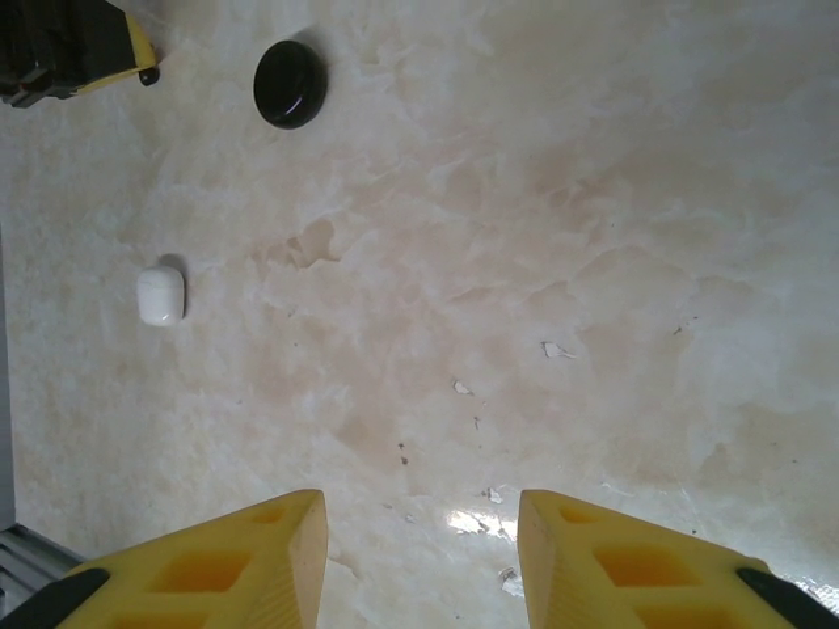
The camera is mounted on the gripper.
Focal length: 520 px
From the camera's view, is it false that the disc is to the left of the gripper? No.
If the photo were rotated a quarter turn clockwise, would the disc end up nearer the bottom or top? Top.
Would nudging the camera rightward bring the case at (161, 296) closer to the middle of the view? No.
